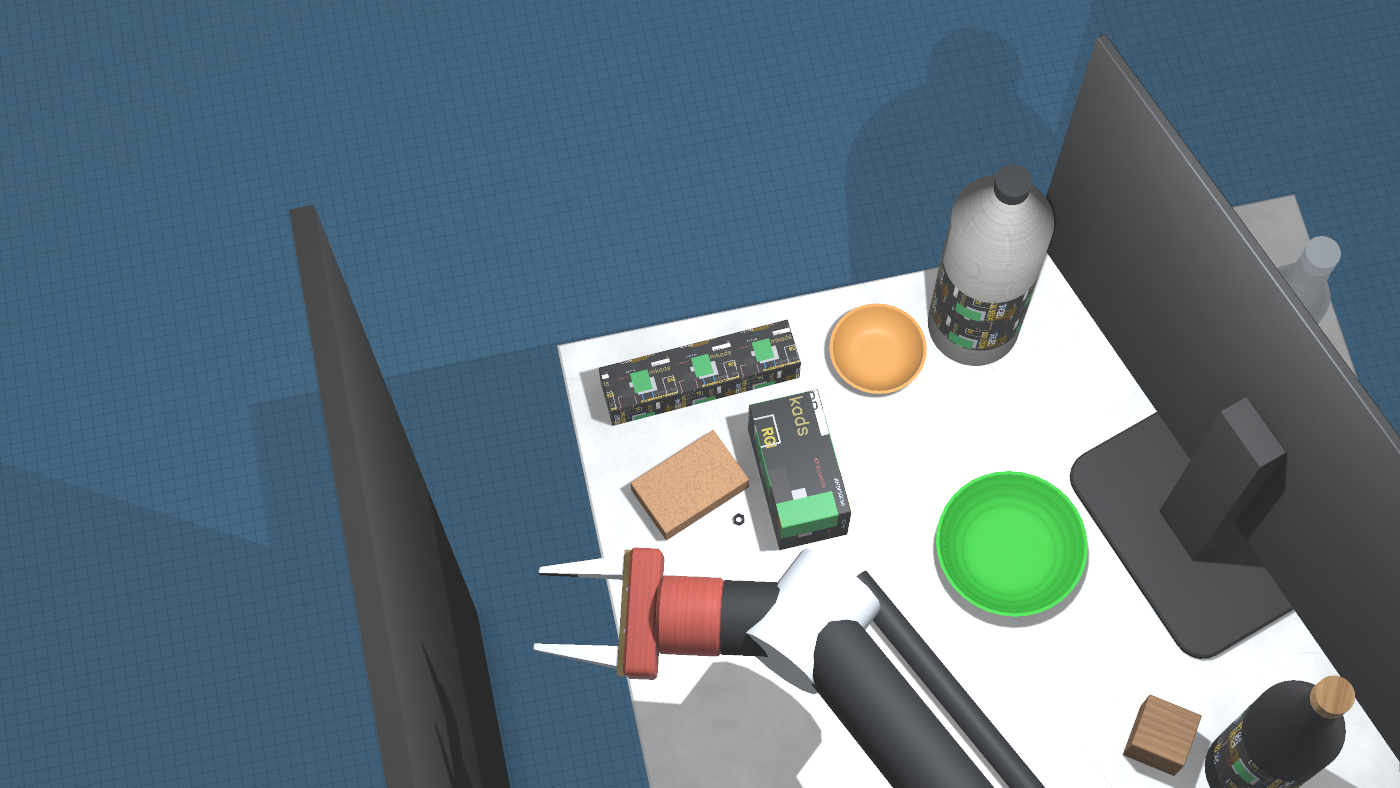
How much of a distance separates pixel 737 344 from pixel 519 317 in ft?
3.505

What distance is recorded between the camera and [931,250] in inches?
123.38

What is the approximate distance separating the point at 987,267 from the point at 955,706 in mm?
393

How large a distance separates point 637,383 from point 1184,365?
1.644 feet

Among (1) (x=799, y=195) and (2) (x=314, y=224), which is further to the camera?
(1) (x=799, y=195)

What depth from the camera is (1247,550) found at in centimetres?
203.5

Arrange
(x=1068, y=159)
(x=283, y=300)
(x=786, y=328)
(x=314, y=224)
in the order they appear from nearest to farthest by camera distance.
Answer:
(x=314, y=224)
(x=1068, y=159)
(x=786, y=328)
(x=283, y=300)

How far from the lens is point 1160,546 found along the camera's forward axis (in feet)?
6.682

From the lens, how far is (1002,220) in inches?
73.24

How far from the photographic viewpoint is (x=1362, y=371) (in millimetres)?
3065

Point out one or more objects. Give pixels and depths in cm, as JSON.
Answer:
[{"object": "bottle", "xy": [1282, 736], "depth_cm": 176.8}, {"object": "bowl", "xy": [878, 348], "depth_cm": 211.3}]

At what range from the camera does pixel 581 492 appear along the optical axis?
301.4 centimetres

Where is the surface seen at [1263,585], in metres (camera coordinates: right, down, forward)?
(0.512, 0.174, 2.023)

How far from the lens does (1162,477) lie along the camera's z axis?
6.758 feet

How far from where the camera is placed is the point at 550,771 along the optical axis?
113.46 inches

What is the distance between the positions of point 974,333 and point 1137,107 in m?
0.369

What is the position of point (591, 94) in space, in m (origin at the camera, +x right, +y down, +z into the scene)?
(-0.157, -0.434, 3.225)
